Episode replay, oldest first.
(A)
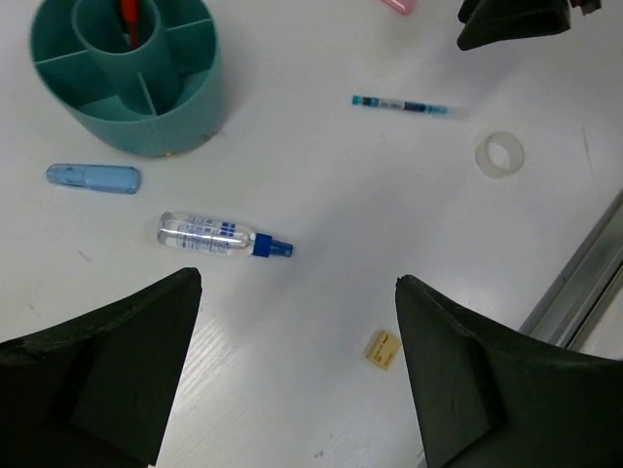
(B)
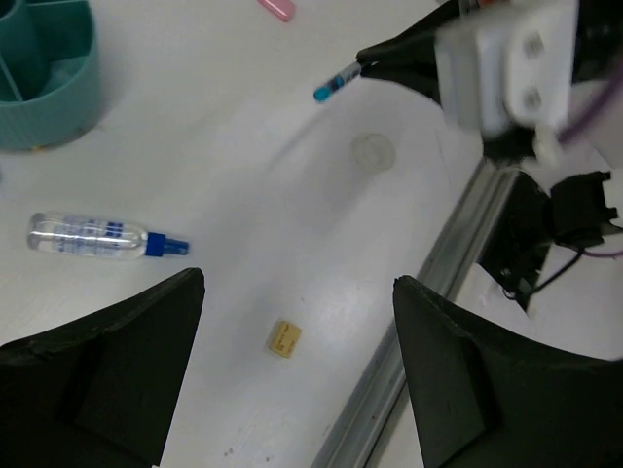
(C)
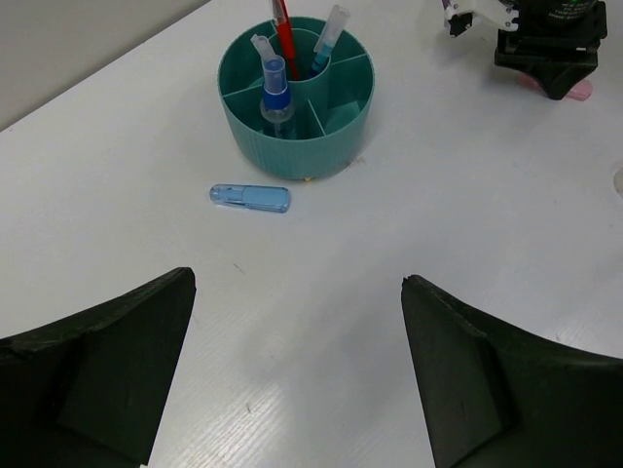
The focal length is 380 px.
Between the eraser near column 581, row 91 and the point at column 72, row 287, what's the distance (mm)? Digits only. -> 631
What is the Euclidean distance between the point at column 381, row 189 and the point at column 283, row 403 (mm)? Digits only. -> 243
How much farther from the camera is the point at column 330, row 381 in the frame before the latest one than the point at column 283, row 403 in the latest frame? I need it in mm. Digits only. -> 67
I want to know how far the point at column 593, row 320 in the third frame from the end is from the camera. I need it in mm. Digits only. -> 427
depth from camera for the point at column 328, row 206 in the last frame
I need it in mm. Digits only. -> 418
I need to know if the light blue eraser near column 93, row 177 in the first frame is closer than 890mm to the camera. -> yes
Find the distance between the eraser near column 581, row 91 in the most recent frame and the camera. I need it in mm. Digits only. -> 473
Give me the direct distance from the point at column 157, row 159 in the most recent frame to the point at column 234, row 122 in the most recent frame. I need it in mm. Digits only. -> 134
